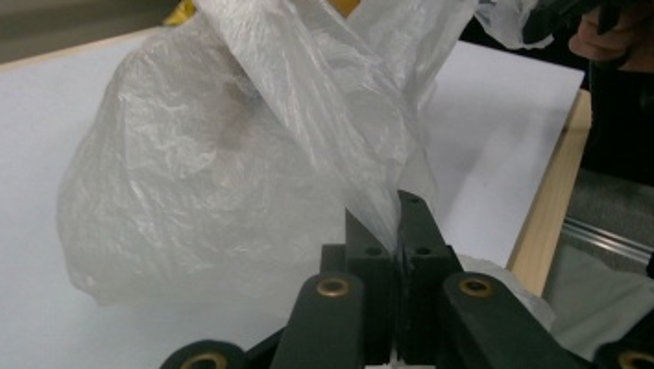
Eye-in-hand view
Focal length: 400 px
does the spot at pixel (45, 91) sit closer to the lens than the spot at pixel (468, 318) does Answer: no
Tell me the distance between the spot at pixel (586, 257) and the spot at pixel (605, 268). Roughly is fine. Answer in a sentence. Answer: The segment joining the spot at pixel (586, 257) and the spot at pixel (605, 268) has a length of 2 centimetres.
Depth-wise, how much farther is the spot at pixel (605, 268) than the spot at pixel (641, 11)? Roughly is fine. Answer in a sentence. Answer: The spot at pixel (605, 268) is more remote from the camera than the spot at pixel (641, 11) by 9 centimetres.
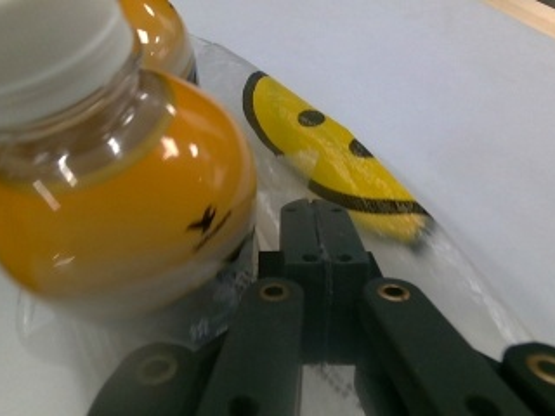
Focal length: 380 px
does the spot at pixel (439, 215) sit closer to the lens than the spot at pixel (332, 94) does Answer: yes
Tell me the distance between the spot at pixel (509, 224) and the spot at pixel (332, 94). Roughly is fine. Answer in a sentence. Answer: The segment joining the spot at pixel (509, 224) and the spot at pixel (332, 94) has a length of 15 centimetres.
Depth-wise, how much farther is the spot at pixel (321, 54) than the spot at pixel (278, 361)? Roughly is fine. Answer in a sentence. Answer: The spot at pixel (321, 54) is more remote from the camera than the spot at pixel (278, 361) by 26 centimetres.
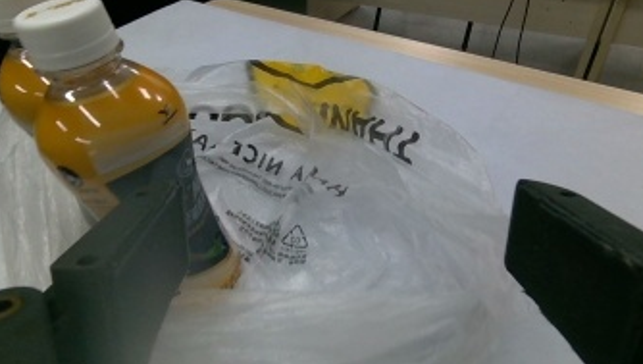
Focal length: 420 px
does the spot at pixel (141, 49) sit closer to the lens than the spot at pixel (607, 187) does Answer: no
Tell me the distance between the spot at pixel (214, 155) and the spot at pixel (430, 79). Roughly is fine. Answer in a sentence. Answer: The segment joining the spot at pixel (214, 155) and the spot at pixel (430, 79) has a length of 22 centimetres.
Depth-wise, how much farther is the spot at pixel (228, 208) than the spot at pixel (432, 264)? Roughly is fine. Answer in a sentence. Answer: The spot at pixel (228, 208) is more remote from the camera than the spot at pixel (432, 264) by 4 centimetres.
